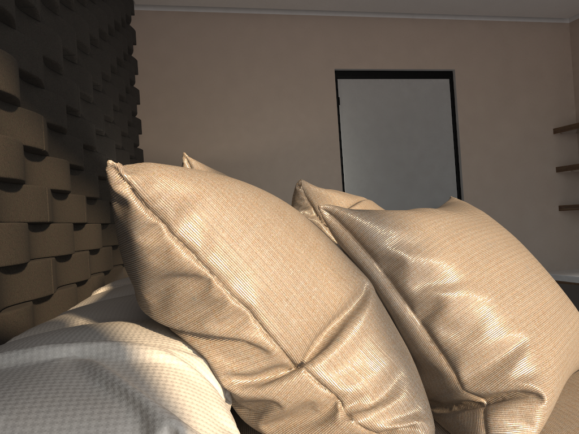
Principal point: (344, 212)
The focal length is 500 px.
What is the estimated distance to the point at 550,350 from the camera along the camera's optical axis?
75cm

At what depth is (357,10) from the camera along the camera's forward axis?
3731mm

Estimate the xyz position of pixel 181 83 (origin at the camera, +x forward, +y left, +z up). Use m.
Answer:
(3.54, 1.16, 0.92)

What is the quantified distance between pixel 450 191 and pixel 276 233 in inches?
138

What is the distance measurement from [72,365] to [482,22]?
13.7ft

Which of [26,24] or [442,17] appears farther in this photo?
[442,17]

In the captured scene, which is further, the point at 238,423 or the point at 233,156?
the point at 233,156

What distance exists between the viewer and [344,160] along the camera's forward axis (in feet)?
12.6

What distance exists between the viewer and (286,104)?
3.70 meters

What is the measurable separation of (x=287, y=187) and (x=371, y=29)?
4.60 feet

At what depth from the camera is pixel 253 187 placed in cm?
74

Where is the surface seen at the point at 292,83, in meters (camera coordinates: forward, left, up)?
(3.72, 0.38, 0.96)

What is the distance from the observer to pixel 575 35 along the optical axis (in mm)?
4227

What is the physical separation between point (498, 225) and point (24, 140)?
3.90ft

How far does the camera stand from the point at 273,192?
3.67 meters

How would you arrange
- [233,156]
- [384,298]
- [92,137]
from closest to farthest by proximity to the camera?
[384,298] → [92,137] → [233,156]

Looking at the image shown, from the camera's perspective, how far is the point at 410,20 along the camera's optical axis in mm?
3950

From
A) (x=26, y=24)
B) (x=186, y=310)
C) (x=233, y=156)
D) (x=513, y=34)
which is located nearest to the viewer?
(x=186, y=310)

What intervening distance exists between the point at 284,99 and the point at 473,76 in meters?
1.57

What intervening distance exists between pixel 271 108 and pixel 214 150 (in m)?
0.52

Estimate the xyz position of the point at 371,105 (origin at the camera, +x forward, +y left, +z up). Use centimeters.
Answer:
(391, -21, 83)

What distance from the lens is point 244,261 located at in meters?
0.65

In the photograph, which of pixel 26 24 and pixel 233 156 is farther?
pixel 233 156
